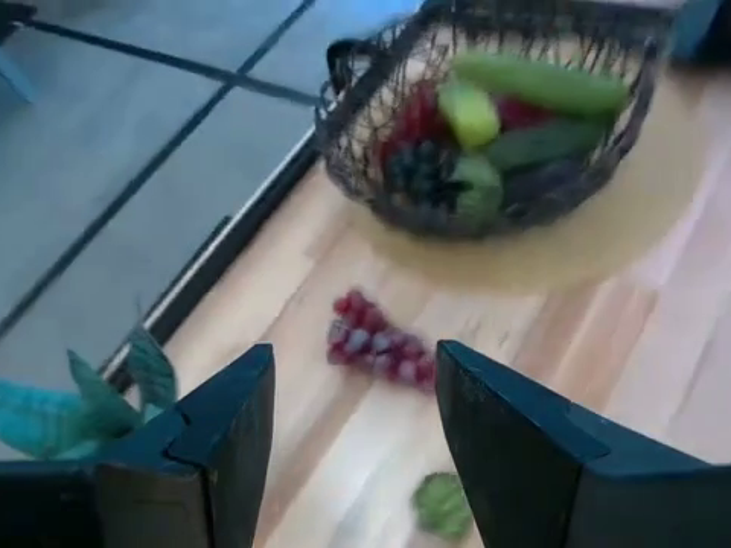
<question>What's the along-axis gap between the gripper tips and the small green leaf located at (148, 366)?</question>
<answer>It's 20.3cm.</answer>
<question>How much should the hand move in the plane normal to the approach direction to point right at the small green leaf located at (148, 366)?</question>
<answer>You'd move 12.1cm to the left and 11.8cm down.</answer>
